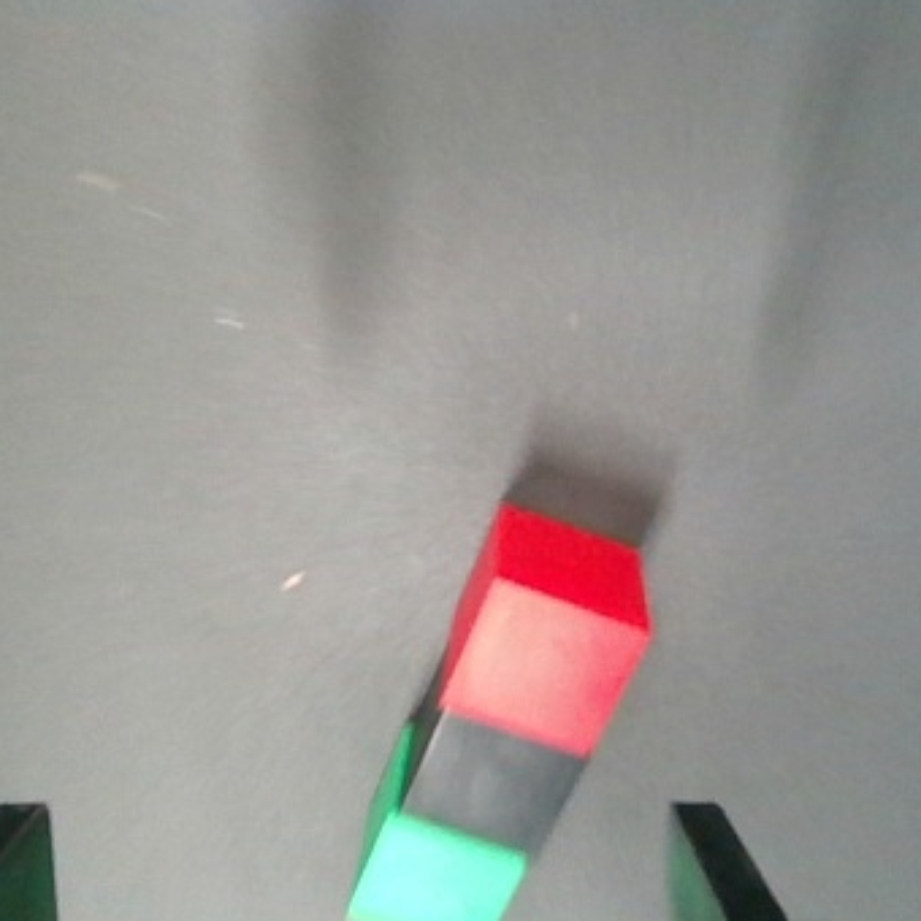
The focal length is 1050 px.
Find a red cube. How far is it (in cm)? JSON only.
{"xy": [548, 637], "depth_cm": 22.3}
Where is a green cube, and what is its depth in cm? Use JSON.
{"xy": [434, 887], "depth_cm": 25.9}
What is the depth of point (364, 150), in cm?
21.9
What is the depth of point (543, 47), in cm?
20.8
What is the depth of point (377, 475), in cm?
24.9
